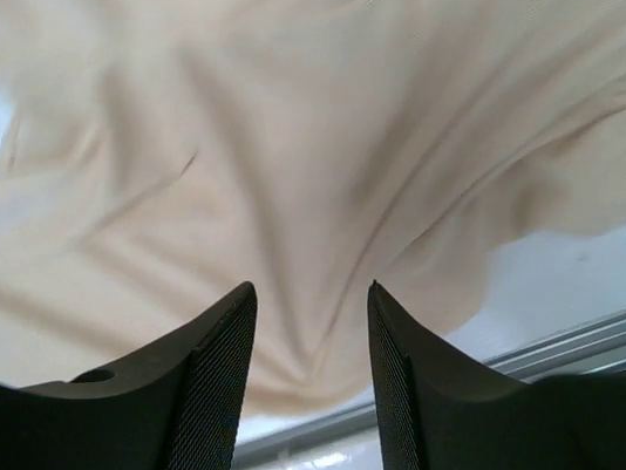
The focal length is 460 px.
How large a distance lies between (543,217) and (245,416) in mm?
229

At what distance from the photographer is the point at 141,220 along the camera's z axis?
0.231m

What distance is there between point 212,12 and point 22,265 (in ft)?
0.562

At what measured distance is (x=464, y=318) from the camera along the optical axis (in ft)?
0.847

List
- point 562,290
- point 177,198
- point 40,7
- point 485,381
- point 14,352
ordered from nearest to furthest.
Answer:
point 485,381 < point 40,7 < point 177,198 < point 562,290 < point 14,352

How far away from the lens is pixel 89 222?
23.2cm

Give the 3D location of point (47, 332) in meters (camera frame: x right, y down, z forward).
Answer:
(-0.159, 0.058, 0.277)

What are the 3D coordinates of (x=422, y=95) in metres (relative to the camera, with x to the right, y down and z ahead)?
(0.046, -0.058, 0.191)

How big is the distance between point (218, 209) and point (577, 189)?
171 millimetres

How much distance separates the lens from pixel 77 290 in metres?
0.258

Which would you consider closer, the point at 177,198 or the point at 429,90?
the point at 429,90

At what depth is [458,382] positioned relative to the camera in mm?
72

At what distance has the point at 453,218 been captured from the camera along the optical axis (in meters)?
0.223

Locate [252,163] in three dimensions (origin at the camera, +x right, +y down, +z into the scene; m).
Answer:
(-0.027, -0.033, 0.211)

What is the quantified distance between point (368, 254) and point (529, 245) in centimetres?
8.2

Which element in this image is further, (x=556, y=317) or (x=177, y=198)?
(x=556, y=317)

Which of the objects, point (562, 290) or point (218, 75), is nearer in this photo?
point (218, 75)

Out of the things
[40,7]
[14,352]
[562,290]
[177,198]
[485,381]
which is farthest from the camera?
[14,352]

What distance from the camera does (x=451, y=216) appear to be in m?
0.222

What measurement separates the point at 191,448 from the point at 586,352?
0.272 metres

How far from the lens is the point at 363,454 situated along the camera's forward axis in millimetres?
324

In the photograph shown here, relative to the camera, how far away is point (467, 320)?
25.9 centimetres

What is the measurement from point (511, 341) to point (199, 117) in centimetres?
21.3
